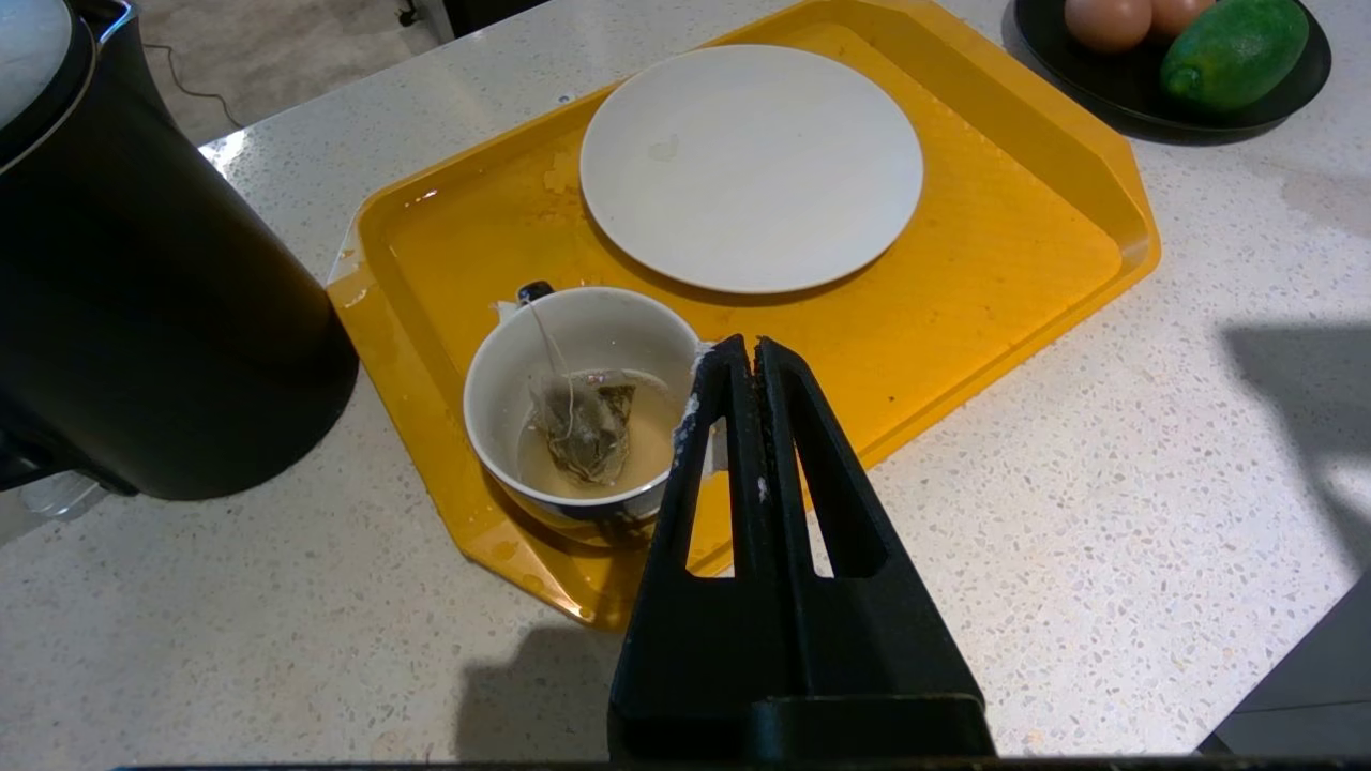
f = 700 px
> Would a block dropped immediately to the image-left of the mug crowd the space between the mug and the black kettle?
Yes
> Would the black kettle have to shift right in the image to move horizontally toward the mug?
Yes
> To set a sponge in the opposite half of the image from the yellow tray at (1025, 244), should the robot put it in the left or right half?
Left
